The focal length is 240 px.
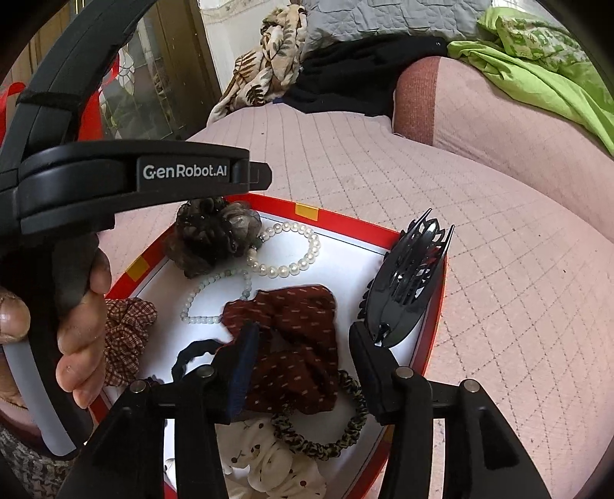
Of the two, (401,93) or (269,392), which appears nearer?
(269,392)

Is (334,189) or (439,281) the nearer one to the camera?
(439,281)

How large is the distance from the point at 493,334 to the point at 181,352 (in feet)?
0.818

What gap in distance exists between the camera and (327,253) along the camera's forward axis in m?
0.208

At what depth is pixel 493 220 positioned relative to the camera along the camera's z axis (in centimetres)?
21.9

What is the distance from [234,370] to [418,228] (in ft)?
0.493

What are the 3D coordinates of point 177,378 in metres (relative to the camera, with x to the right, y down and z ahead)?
(-0.091, 0.082, 0.140)

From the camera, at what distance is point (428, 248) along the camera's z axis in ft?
0.506

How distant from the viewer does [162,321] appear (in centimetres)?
17.8

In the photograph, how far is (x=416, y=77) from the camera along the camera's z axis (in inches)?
13.09

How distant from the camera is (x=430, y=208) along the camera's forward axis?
24.3 centimetres

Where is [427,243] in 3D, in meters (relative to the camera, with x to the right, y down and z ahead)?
(0.090, -0.015, 0.155)

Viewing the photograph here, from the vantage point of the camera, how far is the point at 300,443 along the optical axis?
9.9cm

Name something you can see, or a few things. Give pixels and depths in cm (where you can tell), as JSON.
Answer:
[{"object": "dark red dotted scrunchie", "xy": [295, 345], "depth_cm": 12.4}, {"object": "dark brown scrunchie", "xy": [211, 234], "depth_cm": 18.9}, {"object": "white printed scrunchie", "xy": [276, 464], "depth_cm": 8.9}, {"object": "checked scrunchie", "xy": [127, 334], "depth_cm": 13.9}, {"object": "red-rimmed white tray", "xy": [355, 262], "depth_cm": 19.8}, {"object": "pale green bead bracelet", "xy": [207, 295]}]

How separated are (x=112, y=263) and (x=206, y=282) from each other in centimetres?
18.9

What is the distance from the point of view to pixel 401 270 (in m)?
0.149

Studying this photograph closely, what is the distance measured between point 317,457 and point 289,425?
0.027 m

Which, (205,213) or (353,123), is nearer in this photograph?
(205,213)
